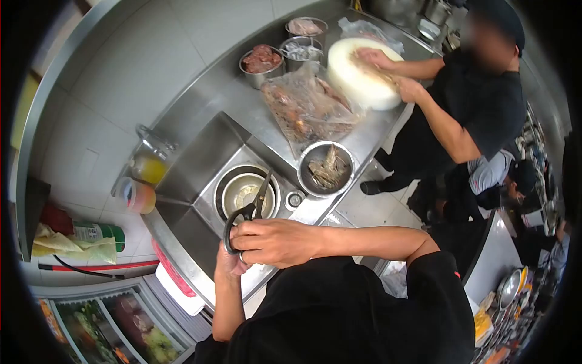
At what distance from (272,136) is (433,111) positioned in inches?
21.38

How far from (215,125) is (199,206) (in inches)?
18.56

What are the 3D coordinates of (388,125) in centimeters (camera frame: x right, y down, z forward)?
(40.3, -21.8, 68.2)

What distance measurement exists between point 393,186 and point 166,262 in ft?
5.015

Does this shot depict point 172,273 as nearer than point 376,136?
No

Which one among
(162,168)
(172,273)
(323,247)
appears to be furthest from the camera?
(172,273)

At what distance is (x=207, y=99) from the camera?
706mm

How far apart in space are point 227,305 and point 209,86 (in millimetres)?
826

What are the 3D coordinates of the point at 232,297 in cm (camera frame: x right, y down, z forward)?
(-12.2, 24.3, 30.7)

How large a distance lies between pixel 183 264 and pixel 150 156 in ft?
1.385

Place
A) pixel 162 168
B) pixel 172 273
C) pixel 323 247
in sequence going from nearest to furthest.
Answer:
pixel 323 247, pixel 162 168, pixel 172 273

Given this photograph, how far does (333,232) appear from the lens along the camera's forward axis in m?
0.279

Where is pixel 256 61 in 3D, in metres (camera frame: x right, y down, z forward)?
(-0.137, -0.444, 0.602)

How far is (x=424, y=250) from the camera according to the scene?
0.245 meters

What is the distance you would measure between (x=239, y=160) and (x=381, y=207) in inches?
40.56

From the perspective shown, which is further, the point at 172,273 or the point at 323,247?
the point at 172,273

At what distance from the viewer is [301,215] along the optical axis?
0.587m

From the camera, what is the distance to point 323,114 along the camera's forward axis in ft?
1.652

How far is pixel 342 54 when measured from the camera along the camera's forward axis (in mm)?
607

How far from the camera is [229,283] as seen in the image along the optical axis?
309mm

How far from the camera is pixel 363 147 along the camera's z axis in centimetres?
62.0

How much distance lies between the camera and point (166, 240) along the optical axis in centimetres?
56.3
